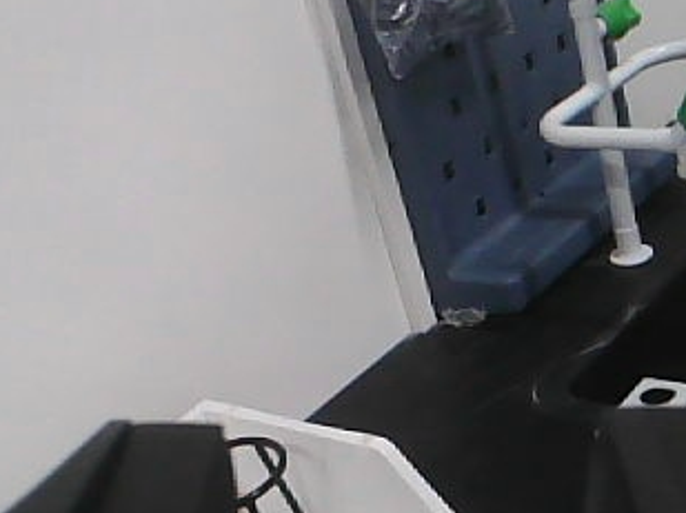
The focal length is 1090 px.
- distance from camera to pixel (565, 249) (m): 1.084
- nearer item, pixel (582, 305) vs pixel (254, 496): pixel (254, 496)
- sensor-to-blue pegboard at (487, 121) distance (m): 1.116
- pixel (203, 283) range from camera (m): 0.932
